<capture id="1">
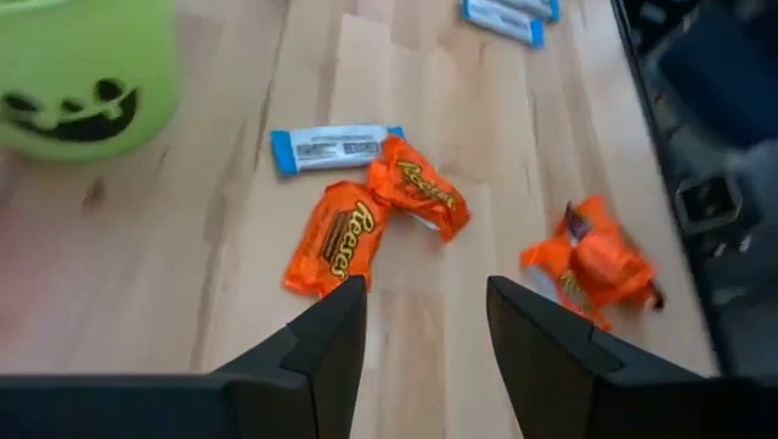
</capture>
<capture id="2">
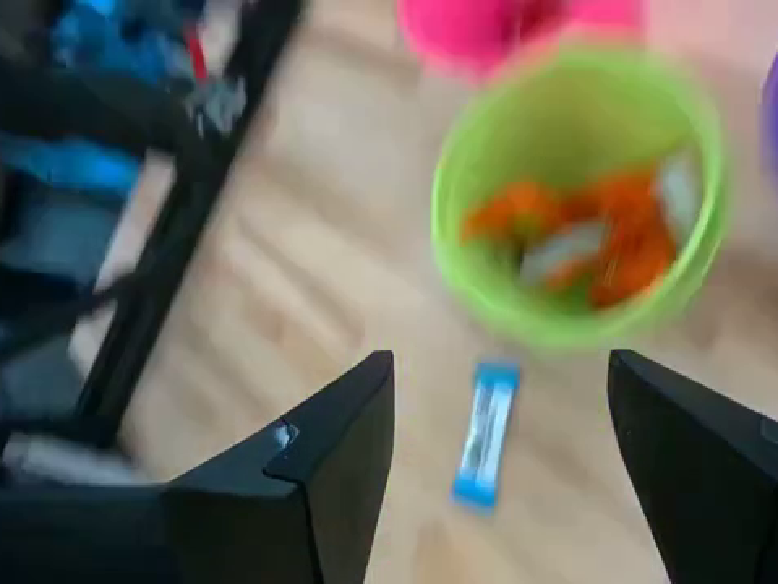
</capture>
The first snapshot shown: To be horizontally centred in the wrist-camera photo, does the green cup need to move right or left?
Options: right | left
right
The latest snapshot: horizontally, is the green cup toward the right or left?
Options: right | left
right
